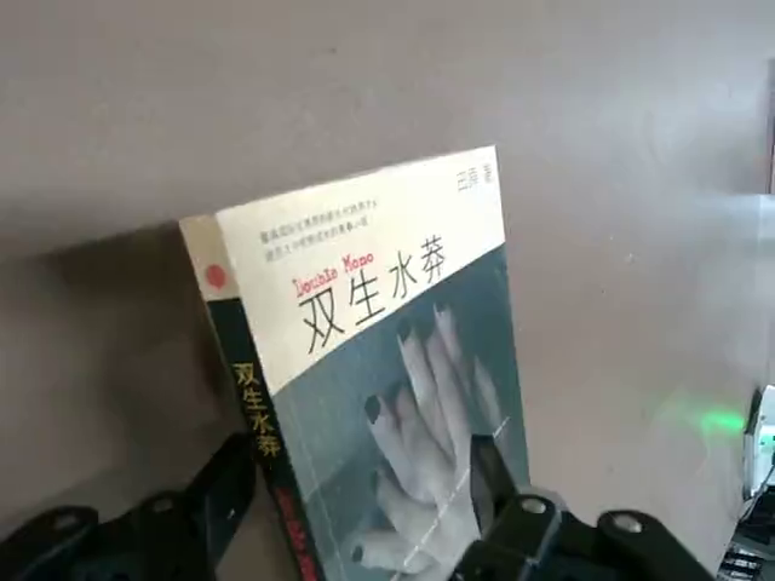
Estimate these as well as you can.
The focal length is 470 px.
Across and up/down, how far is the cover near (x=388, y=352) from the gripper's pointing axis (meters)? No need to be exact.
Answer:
0.01 m to the right; 0.03 m up
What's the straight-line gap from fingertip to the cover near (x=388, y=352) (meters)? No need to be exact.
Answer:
0.03 m
